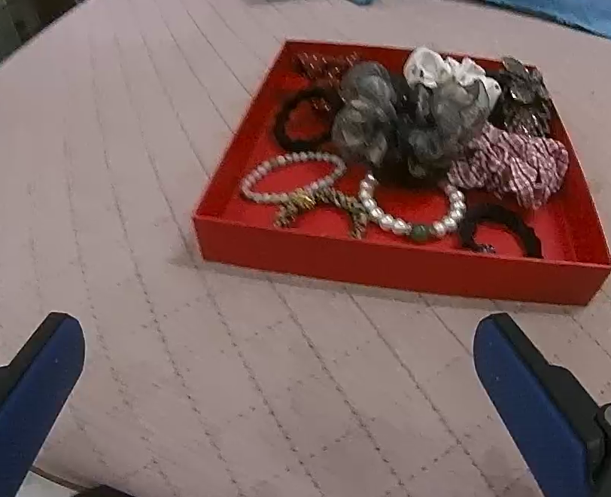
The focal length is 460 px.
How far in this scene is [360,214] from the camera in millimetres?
279

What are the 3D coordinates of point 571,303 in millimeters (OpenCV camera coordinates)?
(155, 37, 237)

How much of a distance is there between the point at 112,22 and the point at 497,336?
63.8 centimetres

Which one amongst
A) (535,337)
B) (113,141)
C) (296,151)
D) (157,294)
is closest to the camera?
(535,337)

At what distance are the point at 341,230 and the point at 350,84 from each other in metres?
0.10

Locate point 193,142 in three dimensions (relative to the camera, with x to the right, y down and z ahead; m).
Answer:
(-0.089, -0.083, 0.351)

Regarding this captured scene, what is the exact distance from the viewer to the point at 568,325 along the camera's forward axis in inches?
9.11

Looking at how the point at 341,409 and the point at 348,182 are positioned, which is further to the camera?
the point at 348,182

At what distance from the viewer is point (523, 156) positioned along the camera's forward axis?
27.7cm

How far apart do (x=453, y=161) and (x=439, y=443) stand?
0.566 ft

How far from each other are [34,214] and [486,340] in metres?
0.32

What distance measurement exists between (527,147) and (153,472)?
291 mm

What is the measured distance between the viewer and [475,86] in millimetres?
277

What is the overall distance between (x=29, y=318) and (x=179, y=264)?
0.10 m

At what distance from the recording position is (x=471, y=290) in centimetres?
24.3

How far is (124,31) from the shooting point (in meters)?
0.52

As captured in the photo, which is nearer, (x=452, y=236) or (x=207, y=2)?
(x=452, y=236)

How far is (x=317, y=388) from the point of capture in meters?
0.22

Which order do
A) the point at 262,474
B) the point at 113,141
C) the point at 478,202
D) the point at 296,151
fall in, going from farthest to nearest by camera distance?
1. the point at 113,141
2. the point at 296,151
3. the point at 478,202
4. the point at 262,474

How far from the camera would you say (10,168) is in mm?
344

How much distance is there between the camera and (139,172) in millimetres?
328

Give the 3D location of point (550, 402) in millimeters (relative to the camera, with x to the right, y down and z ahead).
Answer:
(47, 31, 77)

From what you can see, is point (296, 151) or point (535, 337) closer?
point (535, 337)
